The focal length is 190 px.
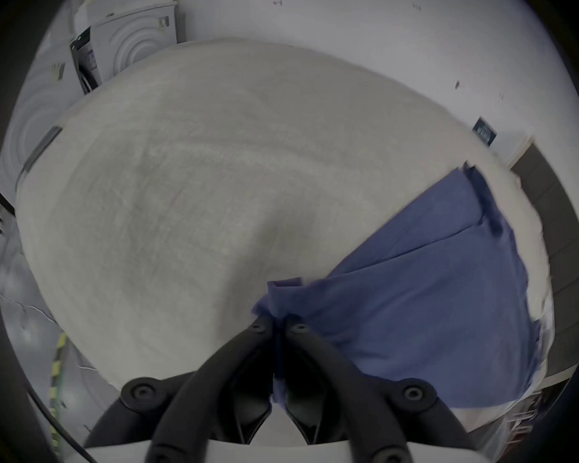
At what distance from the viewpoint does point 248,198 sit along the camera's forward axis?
152 mm

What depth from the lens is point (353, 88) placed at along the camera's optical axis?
12.82 inches

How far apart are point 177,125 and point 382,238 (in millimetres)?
265

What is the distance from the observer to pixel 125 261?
111mm

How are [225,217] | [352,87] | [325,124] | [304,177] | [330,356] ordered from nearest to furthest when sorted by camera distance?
[330,356] → [225,217] → [304,177] → [325,124] → [352,87]

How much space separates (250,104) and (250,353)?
0.924 feet

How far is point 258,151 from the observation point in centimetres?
17.9

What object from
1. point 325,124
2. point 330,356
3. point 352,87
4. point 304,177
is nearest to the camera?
point 330,356

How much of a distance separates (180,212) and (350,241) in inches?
5.58

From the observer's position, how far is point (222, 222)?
0.139m

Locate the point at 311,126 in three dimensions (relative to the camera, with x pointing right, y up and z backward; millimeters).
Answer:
(30, 133, -215)

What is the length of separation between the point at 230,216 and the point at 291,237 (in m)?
0.050

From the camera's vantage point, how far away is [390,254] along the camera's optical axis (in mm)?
155

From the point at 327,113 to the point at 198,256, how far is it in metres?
0.255

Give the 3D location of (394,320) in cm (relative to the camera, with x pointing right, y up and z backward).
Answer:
(9.2, -7.7, -13.7)

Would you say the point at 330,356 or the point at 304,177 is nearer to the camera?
the point at 330,356

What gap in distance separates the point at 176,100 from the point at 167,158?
15.8 centimetres

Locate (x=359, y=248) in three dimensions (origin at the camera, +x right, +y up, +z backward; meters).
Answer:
(0.058, -0.014, -0.150)

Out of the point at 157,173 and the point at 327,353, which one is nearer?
the point at 327,353

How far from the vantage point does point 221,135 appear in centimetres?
18.4

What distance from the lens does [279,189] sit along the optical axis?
161 millimetres

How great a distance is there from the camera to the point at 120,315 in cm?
9.3

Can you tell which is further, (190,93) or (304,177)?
(190,93)
